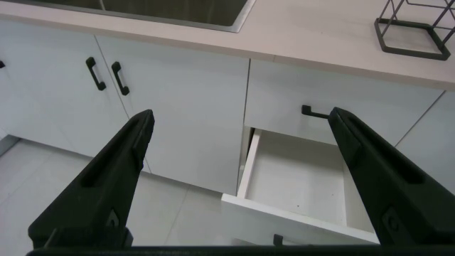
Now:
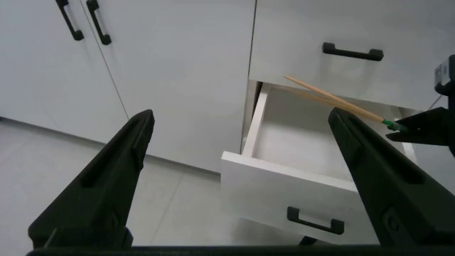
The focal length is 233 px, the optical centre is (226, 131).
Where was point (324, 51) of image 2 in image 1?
[302, 112]
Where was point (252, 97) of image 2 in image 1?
[247, 138]
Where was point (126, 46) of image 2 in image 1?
[142, 96]
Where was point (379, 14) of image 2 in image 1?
[343, 90]
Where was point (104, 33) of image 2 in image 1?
[123, 86]
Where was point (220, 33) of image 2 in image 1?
[220, 93]
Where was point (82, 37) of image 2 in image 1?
[104, 87]
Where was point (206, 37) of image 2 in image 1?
[209, 95]
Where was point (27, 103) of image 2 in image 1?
[50, 130]
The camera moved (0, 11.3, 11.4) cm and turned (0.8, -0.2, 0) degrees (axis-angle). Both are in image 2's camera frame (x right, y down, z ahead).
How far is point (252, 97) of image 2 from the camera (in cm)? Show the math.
Match in image 1: (247, 138)
Lens distortion: small
Without the rotation = (247, 138) rotated by (-0.8, 0.2, 0) degrees = (248, 141)
Shift in y = 141 - 97 = 44 px
Pixels from centre = 141 - 131 = 10 px
Depth = (focal length × move down - pixels from centre × move ahead) / shift = (233 × 11.3 - 10 × 11.4) / 44 = (2632.9 - 114) / 44 = 2518.9 / 44 = 57.2 cm
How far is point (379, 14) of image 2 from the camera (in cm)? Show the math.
Match in image 1: (343, 90)
Lens distortion: small
Without the rotation = (343, 90) rotated by (-0.8, 0.2, 0) degrees = (344, 93)
Shift in y = 93 - 14 = 79 px
Pixels from centre = 93 - 131 = -38 px
Depth = (focal length × move down - pixels from centre × move ahead) / shift = (233 × 11.3 - (-38) × 11.4) / 79 = (2632.9 - (-433.2)) / 79 = 3066.1 / 79 = 38.8 cm
